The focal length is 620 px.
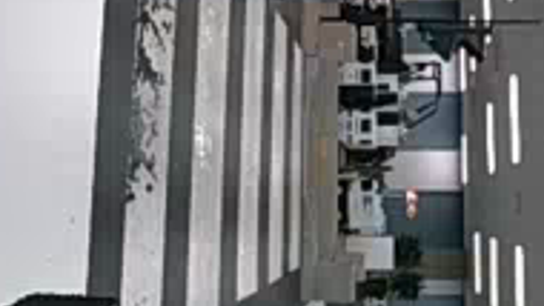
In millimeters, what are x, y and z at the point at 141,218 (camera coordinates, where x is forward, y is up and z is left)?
(2601, -260, 512)

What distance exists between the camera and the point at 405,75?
412.52 inches

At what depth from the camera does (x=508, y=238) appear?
29.271ft

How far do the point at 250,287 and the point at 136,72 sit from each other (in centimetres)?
230.3

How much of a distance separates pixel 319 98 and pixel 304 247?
1775 mm

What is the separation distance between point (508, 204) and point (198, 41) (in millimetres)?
6931

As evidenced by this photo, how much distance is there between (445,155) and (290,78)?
8747 millimetres

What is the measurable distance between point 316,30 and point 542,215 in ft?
10.90

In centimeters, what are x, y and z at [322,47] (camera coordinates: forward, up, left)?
(693.0, 119.6, -57.7)

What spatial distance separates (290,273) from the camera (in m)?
5.95

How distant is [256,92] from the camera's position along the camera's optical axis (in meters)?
4.49

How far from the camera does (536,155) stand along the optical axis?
7121mm

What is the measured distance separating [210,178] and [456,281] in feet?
38.63

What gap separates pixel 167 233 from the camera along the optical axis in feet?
9.46

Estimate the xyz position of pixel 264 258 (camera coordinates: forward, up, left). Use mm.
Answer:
(4821, -798, 37)

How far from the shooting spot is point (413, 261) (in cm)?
1383.0

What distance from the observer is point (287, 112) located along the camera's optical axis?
18.914 ft

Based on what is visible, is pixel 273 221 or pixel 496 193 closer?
pixel 273 221

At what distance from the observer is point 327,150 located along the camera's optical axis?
747.2 cm
